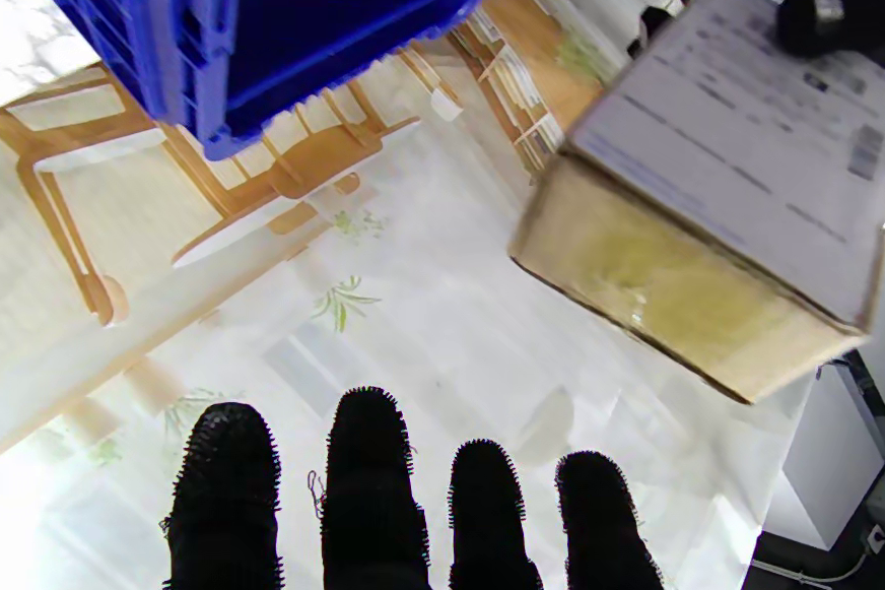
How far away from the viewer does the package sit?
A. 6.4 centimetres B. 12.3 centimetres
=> B
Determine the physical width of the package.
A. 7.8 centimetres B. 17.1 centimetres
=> A
